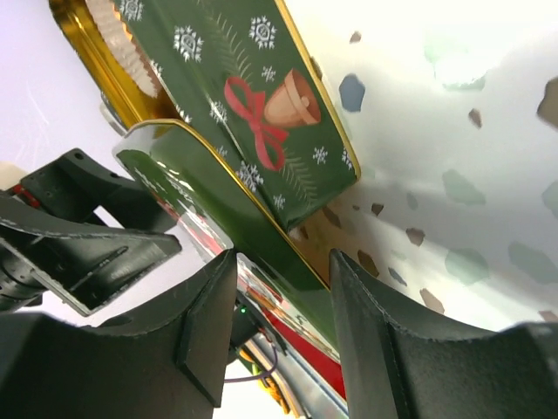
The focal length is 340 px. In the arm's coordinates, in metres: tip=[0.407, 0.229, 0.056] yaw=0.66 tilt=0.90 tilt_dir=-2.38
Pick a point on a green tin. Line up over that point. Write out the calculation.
Green tin: pixel (262, 105)
Where the gripper would land: (282, 256)
Gap right in the picture ~ -0.030 m
Gap up in the picture ~ 0.054 m
Picture right, in the arm's axes = (cos(yaw), sin(yaw)) = (cos(0.66), sin(0.66)) = (0.790, 0.613)
Picture up, in the arm's axes = (-sin(yaw), cos(yaw)) = (-0.613, 0.790)
Move = gap right * picture right + gap up * picture up = -0.030 * (0.790, 0.613) + 0.054 * (-0.613, 0.790) = (-0.057, 0.024) m
Target = tip + move = (0.407, 0.229) + (-0.057, 0.024) = (0.350, 0.253) m
Length of the move = sqrt((-0.057)**2 + 0.024**2) = 0.062 m
Lined up already (within 0.02 m)? 0.062 >= 0.02, so no
